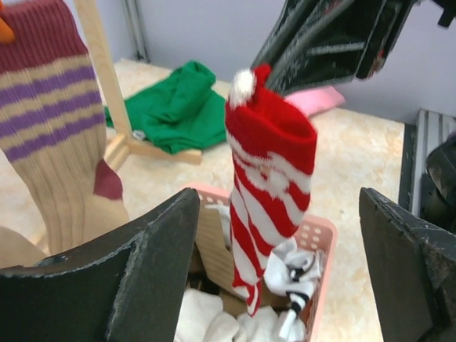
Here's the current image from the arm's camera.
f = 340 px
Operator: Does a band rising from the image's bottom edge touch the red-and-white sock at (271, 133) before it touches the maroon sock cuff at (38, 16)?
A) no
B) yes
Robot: B) yes
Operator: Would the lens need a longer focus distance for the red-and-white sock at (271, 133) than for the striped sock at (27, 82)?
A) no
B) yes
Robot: A) no
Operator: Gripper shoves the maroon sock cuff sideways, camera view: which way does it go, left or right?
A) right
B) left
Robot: B) left
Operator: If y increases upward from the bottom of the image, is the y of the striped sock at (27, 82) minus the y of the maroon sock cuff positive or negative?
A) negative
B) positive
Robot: A) negative
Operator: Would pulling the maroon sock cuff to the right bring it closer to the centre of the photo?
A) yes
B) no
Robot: A) yes
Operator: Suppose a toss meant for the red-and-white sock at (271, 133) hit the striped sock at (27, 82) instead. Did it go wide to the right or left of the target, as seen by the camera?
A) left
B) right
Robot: A) left
